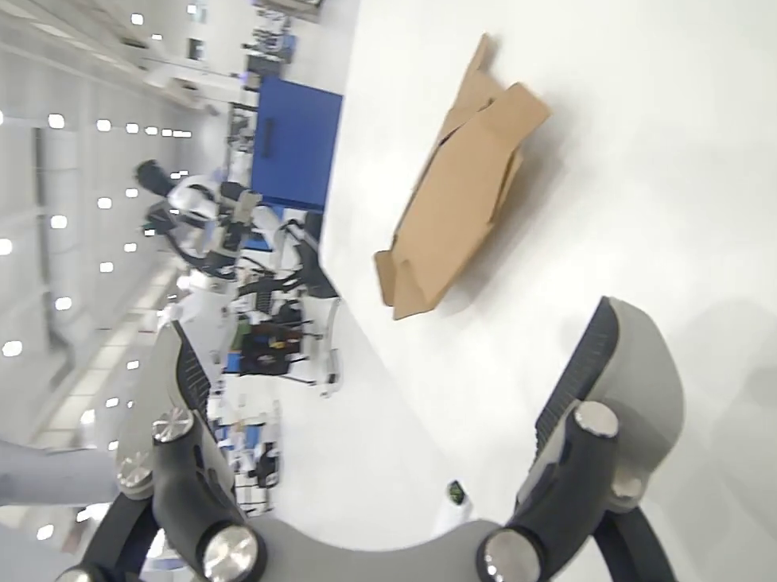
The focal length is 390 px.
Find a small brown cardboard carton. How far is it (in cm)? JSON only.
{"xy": [472, 164], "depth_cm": 21.8}
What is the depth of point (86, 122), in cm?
551.9
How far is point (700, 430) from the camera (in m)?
0.130
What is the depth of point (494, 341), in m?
0.239
